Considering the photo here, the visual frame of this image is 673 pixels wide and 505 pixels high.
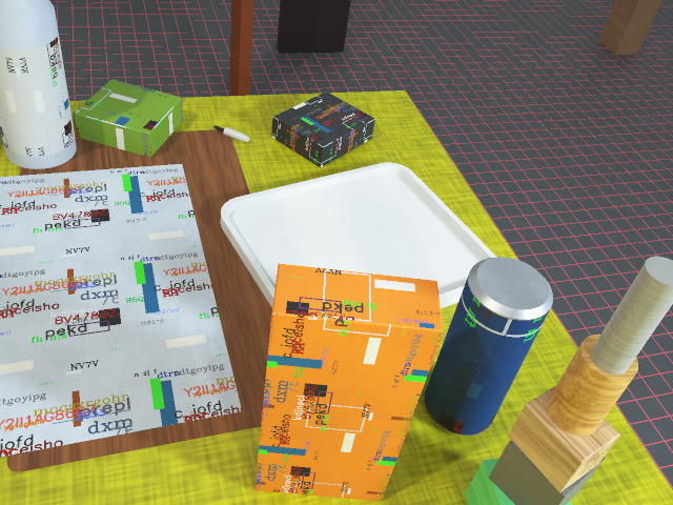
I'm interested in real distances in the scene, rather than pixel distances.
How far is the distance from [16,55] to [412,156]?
15.70 inches

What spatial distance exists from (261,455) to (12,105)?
39.6 centimetres

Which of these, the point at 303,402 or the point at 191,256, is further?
the point at 191,256

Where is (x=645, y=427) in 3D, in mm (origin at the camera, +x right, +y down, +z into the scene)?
(598, 339, 1299)

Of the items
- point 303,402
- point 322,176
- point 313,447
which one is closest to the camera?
point 303,402

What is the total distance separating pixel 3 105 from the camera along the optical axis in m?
0.594

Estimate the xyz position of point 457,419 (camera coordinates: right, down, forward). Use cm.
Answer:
(8.5, 11.6, 46.8)

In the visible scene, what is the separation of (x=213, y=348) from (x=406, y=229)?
0.226 m

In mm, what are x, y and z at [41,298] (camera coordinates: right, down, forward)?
(-231, 36, 524)

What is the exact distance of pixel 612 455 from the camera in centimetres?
48.8

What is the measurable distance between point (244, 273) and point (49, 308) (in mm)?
155

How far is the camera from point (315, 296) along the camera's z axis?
32.8 centimetres

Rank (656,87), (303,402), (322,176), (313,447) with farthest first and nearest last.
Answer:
(656,87) > (322,176) > (313,447) > (303,402)

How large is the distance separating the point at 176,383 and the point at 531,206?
146.0 centimetres

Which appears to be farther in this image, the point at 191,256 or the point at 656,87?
the point at 656,87

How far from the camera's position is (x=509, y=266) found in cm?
42.1

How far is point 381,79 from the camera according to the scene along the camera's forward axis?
86.07 inches

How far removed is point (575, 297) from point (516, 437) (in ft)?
4.098

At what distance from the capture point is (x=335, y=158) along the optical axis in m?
0.714

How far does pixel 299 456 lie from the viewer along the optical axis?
1.321ft

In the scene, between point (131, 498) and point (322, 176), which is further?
point (322, 176)

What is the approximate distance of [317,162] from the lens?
69.9 centimetres

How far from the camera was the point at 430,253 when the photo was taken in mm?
619
